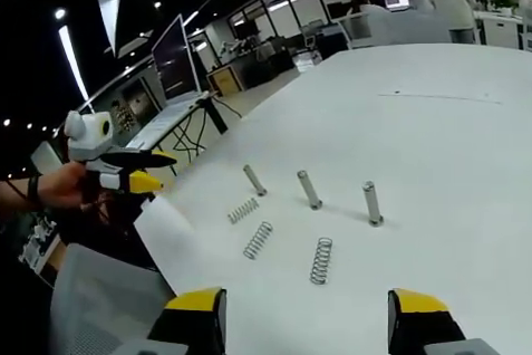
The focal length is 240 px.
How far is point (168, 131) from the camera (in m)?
0.51
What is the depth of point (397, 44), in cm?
103.0
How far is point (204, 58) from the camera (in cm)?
476.5
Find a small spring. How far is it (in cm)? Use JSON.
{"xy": [252, 249], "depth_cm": 30.1}
